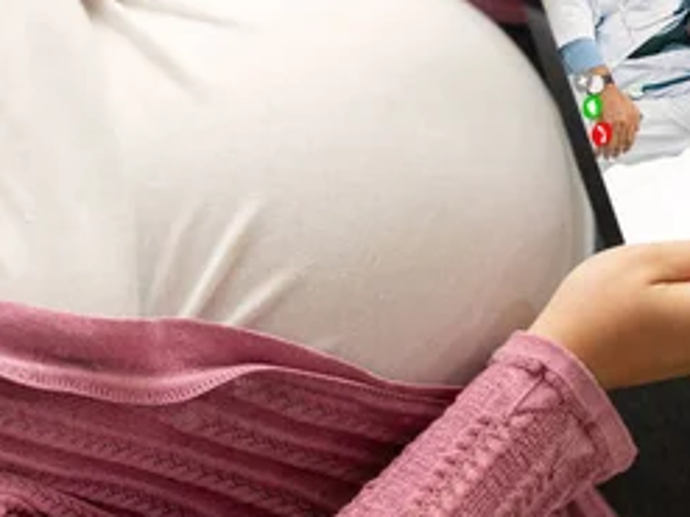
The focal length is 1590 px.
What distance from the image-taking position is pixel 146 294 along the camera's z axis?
2.66 ft

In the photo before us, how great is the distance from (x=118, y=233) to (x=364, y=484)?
0.60ft

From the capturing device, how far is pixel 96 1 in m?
0.90

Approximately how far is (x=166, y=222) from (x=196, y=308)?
5cm

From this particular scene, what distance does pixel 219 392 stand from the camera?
2.53ft

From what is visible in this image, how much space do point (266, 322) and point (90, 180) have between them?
117mm

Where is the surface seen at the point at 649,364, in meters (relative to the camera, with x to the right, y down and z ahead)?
(0.15, 0.05, 0.82)

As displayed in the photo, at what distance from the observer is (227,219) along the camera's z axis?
827 millimetres

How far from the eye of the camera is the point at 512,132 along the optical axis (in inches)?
35.3

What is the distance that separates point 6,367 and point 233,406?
12 cm

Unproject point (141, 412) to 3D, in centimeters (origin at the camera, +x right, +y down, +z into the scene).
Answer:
(-10, 7, 76)

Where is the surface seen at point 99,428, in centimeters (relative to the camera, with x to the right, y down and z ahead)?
(-12, 8, 75)

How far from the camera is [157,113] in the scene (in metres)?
0.84

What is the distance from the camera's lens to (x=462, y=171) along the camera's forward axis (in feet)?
2.84

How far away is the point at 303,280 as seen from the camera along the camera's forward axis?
0.83 m

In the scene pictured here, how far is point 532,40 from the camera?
3.33ft

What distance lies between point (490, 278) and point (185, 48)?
0.68 ft

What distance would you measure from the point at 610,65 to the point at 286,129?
18cm
